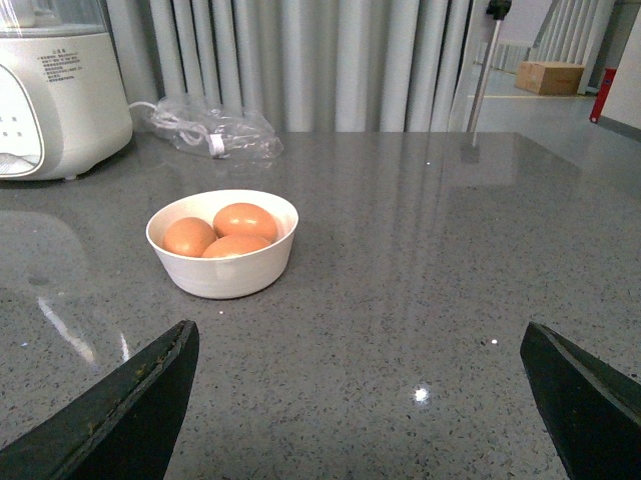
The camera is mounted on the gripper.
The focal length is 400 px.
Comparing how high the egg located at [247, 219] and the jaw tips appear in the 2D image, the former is higher.
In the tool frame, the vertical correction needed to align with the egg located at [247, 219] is 0.083 m down.
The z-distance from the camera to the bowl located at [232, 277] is 0.290 m.
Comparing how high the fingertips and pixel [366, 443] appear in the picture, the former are higher.
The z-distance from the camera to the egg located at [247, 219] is 0.343 m.
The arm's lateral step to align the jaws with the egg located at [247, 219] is 0.072 m left.
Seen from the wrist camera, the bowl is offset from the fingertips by 0.073 m left.
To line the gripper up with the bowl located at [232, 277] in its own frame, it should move 0.073 m left and 0.096 m down.
